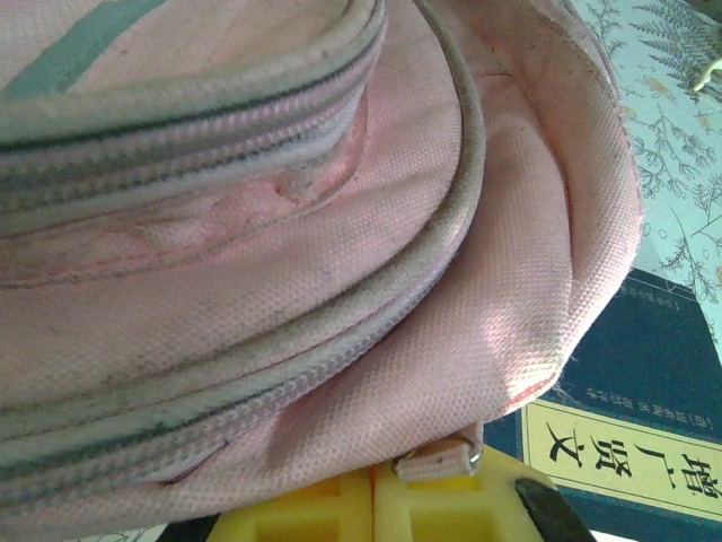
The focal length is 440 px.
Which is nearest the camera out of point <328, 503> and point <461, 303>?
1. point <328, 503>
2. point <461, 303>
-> 1
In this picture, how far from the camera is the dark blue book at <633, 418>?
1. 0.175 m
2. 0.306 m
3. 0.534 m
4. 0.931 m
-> 1
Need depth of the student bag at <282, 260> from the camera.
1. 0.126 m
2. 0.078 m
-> 2
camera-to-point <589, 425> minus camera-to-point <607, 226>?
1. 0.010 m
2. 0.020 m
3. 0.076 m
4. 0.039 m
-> 3
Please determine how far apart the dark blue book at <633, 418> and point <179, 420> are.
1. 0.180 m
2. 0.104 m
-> 1
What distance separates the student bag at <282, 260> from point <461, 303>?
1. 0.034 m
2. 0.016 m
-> 1
